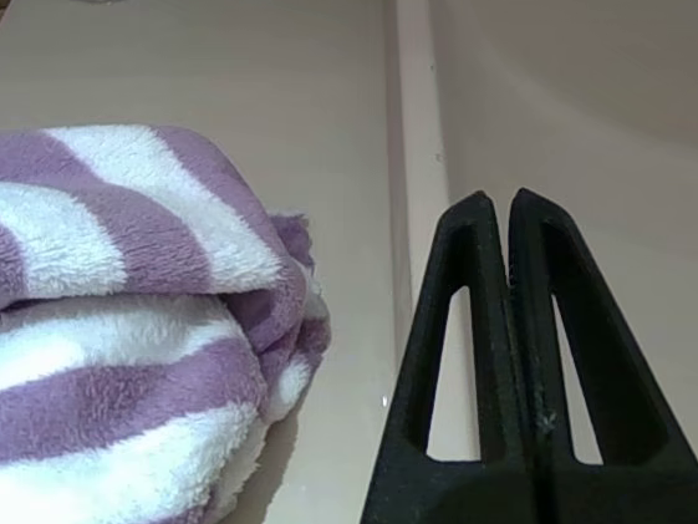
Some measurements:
true distance pixel (597,35) to pixel (295,401):
10.4 inches
spatial distance pixel (249,510) to pixel (334,416):
1.7 inches
pixel (233,84)–pixel (54,214) distance:
8.6 inches
